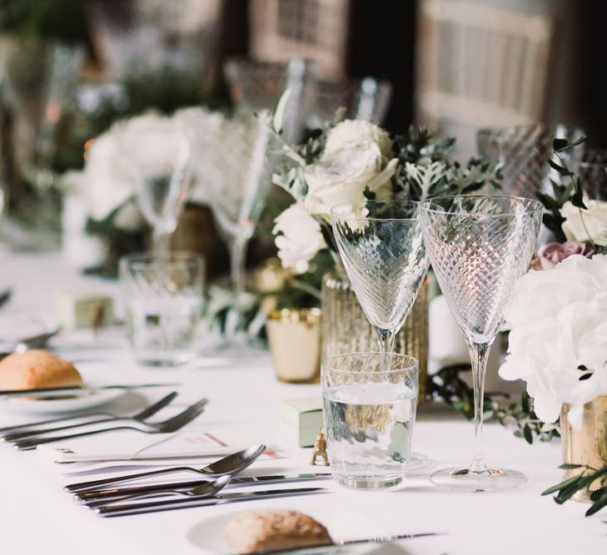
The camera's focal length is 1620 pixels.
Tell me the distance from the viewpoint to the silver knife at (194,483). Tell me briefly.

Close to 114 cm.

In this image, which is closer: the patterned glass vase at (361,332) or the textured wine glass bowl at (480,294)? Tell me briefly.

That's the textured wine glass bowl.

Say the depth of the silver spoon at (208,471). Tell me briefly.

115 cm.

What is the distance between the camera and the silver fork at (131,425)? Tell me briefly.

It's 129 cm away.

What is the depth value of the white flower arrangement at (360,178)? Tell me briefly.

That's 128 cm.

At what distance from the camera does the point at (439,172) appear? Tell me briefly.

Estimated at 127 cm.

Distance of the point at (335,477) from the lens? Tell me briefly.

About 116 cm from the camera.

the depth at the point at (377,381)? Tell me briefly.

115 cm or so.

